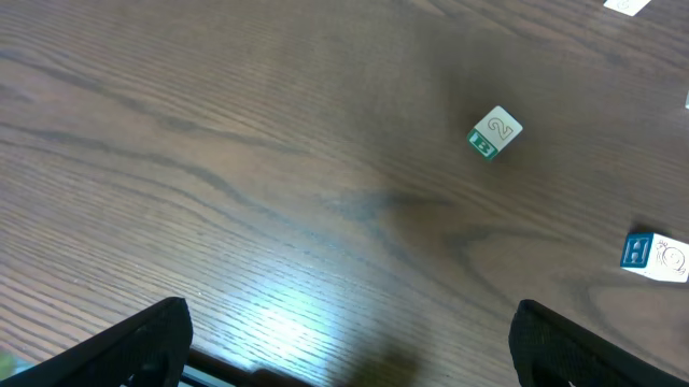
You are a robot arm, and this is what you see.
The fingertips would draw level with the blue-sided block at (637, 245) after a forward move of 16.9 cm.
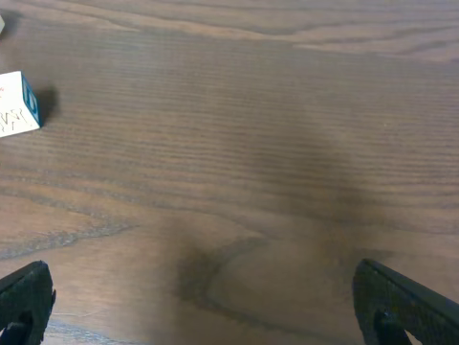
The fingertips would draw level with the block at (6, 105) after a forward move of 12.3 cm.
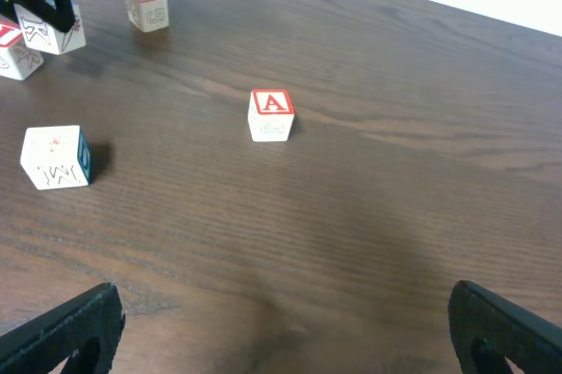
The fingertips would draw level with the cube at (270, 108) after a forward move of 18.7 cm.
